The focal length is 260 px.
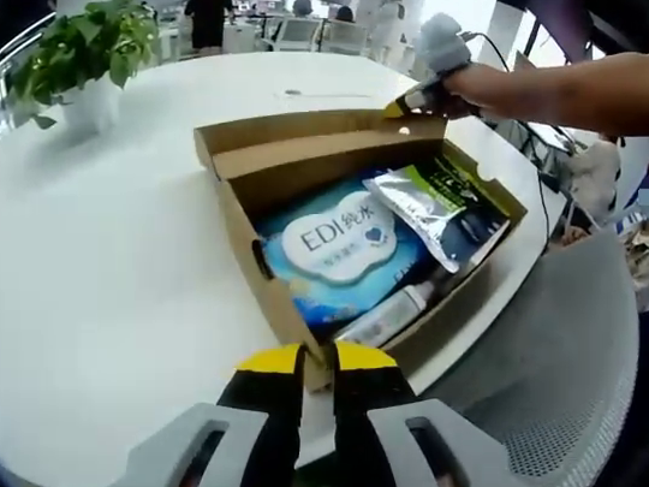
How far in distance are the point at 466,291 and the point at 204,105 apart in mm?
576

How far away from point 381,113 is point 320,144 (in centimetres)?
19.6

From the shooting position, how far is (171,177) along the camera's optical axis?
0.291m

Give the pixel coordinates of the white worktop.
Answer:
(93, 294)

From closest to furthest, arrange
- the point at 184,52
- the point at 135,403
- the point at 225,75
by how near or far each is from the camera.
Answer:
the point at 135,403 < the point at 225,75 < the point at 184,52

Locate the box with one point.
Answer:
(273, 294)

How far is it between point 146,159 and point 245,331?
1.024ft

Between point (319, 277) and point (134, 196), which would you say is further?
point (134, 196)

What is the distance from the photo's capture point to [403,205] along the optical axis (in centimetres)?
22.5

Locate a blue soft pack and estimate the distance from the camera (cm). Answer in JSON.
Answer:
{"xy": [339, 245], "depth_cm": 21.8}

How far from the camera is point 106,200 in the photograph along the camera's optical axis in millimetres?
246

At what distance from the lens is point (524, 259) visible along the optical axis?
12.43 inches

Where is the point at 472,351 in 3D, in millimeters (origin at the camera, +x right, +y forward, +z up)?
(160, 221, -118)

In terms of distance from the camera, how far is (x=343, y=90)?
596 millimetres

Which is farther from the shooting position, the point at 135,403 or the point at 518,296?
the point at 518,296

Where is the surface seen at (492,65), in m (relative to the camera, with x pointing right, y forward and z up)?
(3.056, 2.939, 3.123)

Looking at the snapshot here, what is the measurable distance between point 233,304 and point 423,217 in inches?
7.40

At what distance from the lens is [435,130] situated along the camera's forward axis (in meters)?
0.311

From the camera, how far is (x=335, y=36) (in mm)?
2297

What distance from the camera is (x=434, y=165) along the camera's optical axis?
0.283 metres
